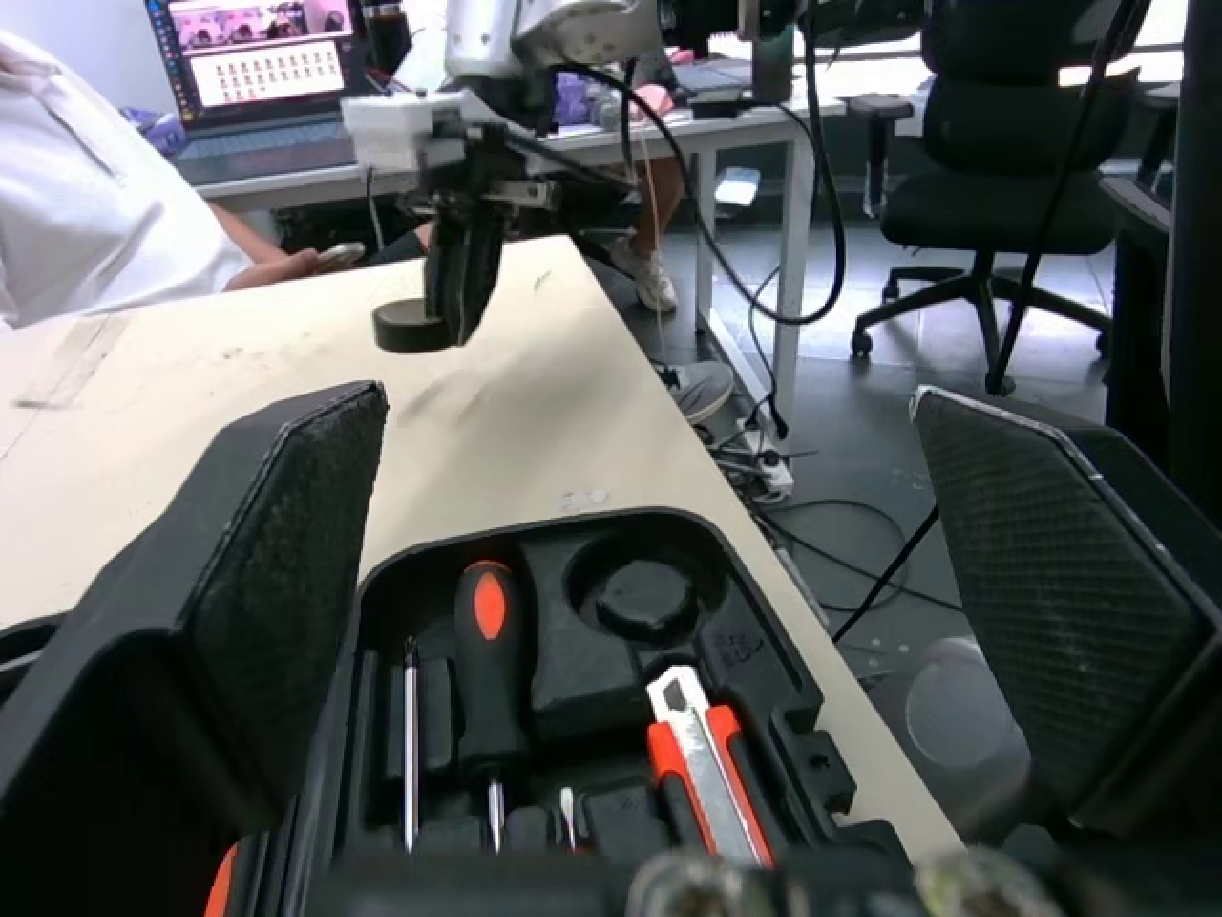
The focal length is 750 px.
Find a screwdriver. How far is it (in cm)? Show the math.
Location: (489, 616)
Edge pixels: (462, 706), (519, 705)
Apparent size = √((519 − 462)² + (706 − 705)²) = 57 px
True size ≈ 1.9 cm
Depth = focal length × true size / apparent size = 750 × 1.9 / 57 = 25.0 cm
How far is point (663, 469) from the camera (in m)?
0.403
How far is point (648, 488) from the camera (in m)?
0.389
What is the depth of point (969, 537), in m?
0.087
